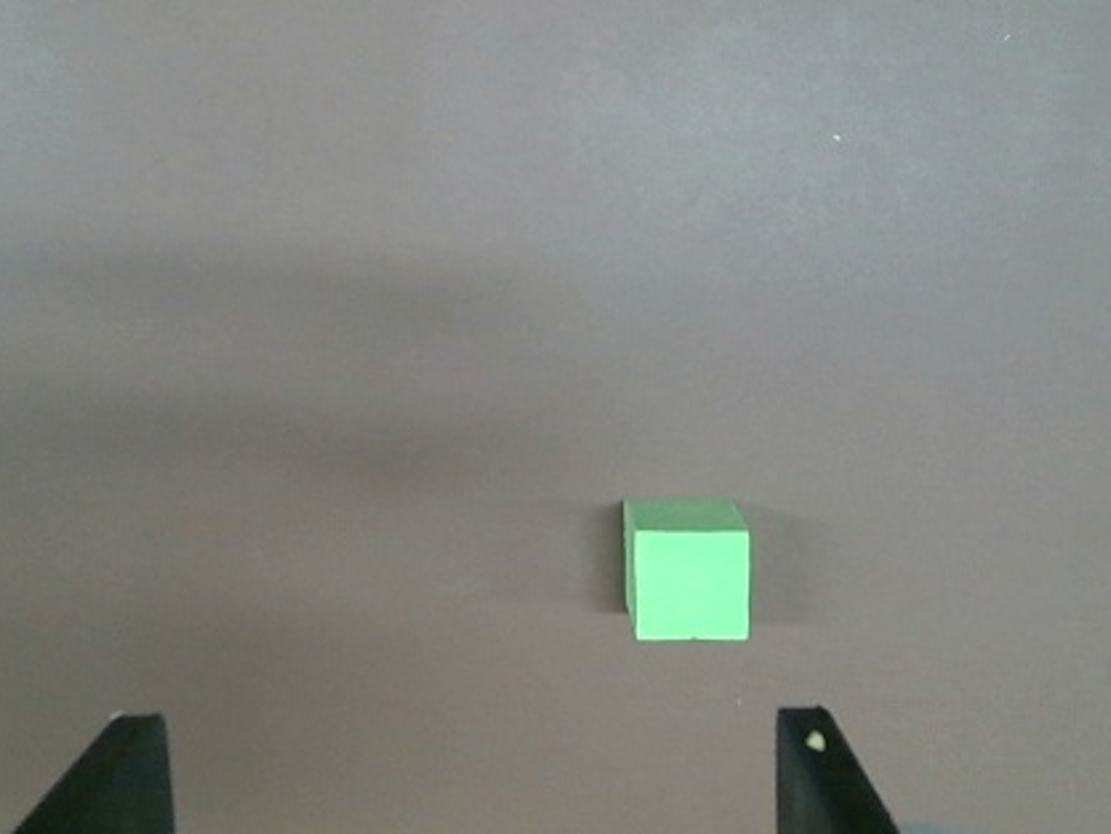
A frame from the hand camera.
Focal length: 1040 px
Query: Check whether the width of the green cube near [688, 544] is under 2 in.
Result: No.
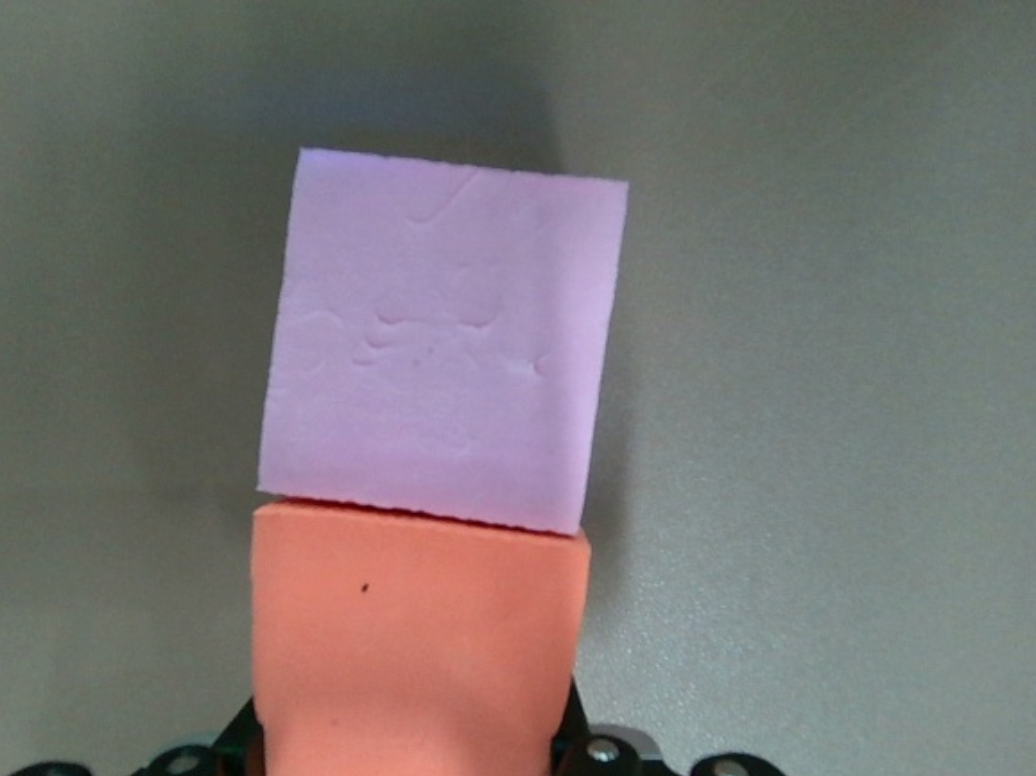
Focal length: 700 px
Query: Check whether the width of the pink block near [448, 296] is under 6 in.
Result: Yes.
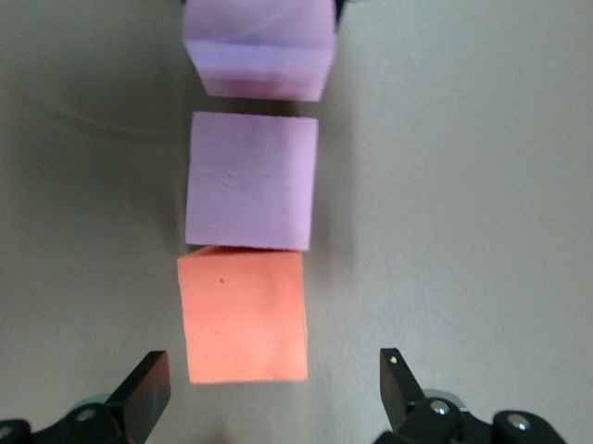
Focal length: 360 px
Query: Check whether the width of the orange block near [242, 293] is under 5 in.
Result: Yes.
